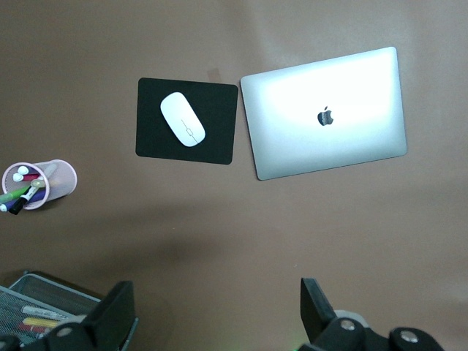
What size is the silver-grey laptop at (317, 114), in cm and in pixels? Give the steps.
Real size ≈ 30.1 cm
Opposite edges: (249, 127), (401, 100)
Apparent size = √((401 − 249)² + (127 − 100)²) = 154 px
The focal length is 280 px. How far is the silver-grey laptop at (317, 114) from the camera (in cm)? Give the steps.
Distance from the camera = focal length × real size / apparent size = 280 × 30.1 / 154 = 54.7 cm
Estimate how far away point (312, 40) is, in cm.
54.9
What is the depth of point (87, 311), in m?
0.63
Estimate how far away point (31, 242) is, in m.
0.65
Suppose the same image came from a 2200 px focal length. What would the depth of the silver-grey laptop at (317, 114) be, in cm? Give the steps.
Distance from the camera = focal length × real size / apparent size = 2200 × 30.1 / 154 = 430.0 cm
